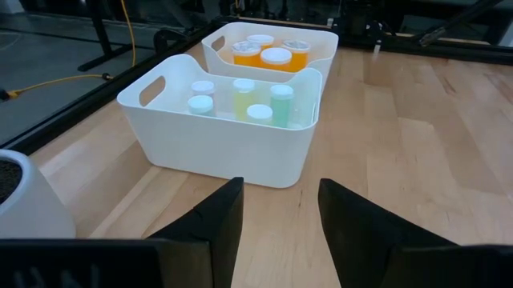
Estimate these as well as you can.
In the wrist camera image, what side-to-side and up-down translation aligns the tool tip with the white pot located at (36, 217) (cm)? left 16.0, down 4.9
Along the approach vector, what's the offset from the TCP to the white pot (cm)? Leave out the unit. 4.9
